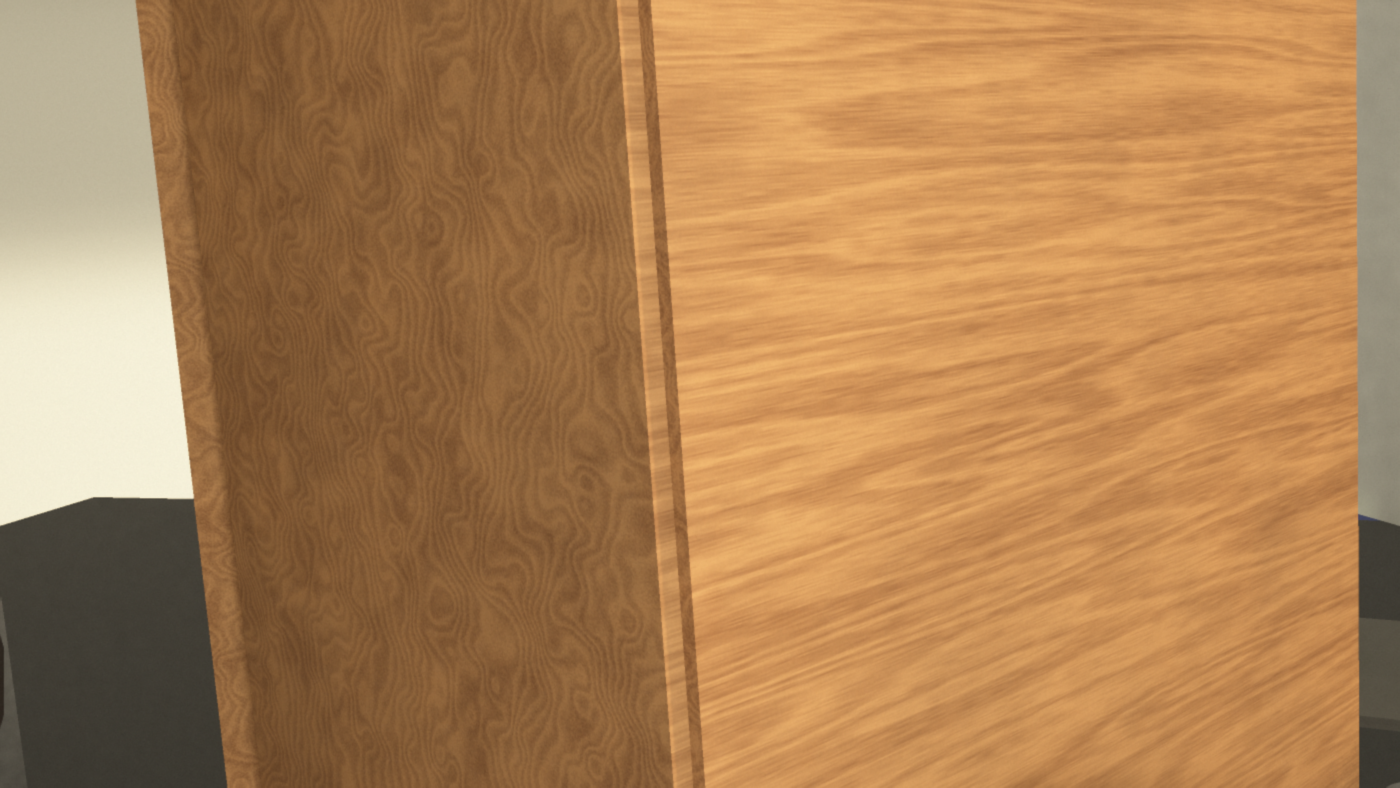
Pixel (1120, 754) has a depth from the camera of 15.2 inches.
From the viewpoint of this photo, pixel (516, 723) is 12.7 inches away.
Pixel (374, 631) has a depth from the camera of 14.3 inches.
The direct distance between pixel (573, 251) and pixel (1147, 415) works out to 6.9 inches.
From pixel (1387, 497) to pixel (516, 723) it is 186.2 inches.
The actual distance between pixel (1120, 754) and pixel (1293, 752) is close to 3.9 inches.
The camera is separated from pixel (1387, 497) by 179.1 inches.
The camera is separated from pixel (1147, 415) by 15.2 inches.
